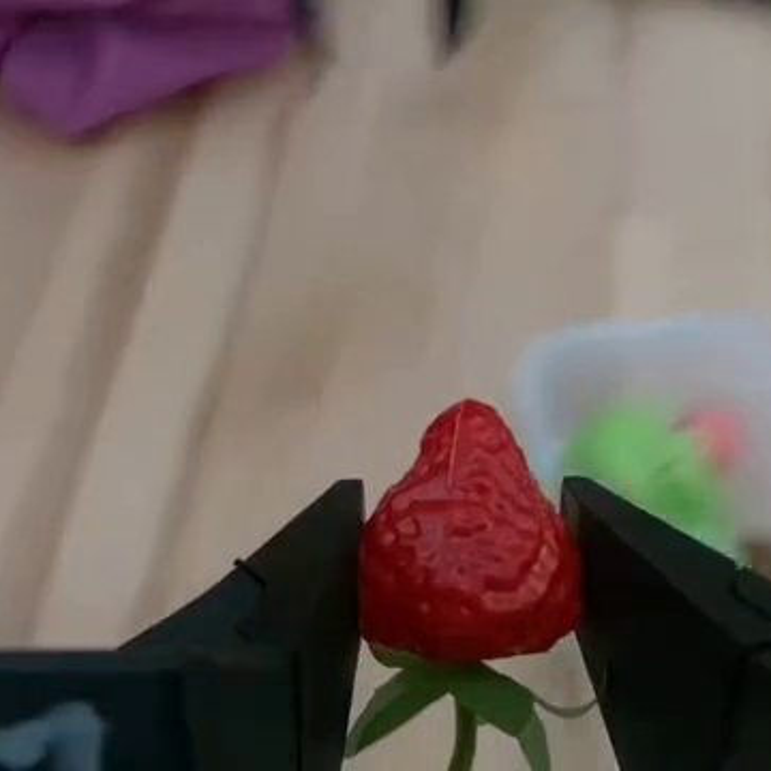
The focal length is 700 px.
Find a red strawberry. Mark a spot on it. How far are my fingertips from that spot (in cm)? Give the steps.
Where the fingertips would meet: at (461, 508), depth ≈ 10.9 cm
Red strawberry: at (470, 566), depth ≈ 8.4 cm
Forward = object depth - fingertip depth = 8.4 - 10.9 = -2.5 cm
Right of the fingertips ≈ -0.1 cm
Down from the fingertips ≈ 0.3 cm
Distance = √(forward² + right² + down²) = √((-2.5)² + (-0.1)² + 0.3²) = 2.5 cm
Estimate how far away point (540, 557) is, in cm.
8.6
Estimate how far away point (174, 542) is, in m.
0.284
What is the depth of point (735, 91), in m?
0.419
